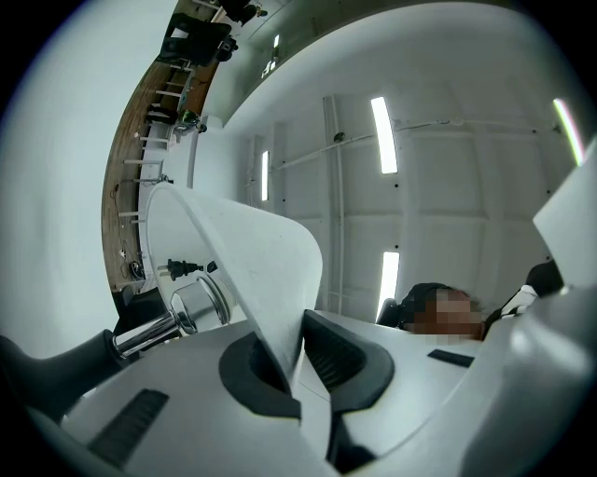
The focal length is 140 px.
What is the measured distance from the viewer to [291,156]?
3.408 m

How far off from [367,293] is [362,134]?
10.692 feet

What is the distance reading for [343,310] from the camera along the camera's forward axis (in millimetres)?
2941

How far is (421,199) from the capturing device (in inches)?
75.92

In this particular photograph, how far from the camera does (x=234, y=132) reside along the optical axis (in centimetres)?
356.2

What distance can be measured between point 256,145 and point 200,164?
1.795 m

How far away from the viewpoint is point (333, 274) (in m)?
2.990

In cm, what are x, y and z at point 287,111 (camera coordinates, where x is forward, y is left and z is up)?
(293.9, 32.7, 341.6)

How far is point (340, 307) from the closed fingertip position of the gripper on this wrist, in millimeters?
3297

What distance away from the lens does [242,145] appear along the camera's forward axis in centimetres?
385.3

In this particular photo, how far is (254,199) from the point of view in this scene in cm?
408.4

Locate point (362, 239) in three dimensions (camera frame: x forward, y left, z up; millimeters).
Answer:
(2631, -1222, 5)

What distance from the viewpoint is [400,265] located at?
221.9cm

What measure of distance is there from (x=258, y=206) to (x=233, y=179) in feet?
3.908

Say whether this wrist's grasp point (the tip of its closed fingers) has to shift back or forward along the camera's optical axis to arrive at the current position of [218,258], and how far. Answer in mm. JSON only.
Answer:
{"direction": "back", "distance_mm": 40}

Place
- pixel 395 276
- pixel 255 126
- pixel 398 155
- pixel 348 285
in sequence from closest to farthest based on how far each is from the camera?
pixel 395 276, pixel 398 155, pixel 348 285, pixel 255 126

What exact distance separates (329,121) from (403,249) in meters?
3.124

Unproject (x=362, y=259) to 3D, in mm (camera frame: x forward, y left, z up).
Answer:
(2655, -1239, -386)

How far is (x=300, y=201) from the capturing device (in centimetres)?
336.4

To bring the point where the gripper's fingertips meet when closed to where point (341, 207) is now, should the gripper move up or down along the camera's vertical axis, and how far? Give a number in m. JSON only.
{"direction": "up", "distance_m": 0.714}

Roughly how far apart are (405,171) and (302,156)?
2.295 m

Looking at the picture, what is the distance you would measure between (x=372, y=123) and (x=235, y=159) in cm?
382.5

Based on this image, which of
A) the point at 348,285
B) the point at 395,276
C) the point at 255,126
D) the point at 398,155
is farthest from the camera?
the point at 255,126

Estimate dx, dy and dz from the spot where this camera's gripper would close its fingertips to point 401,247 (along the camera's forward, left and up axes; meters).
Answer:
(2.087, -1.802, -0.076)

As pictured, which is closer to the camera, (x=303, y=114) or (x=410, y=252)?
(x=410, y=252)

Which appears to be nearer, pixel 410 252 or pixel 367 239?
pixel 410 252
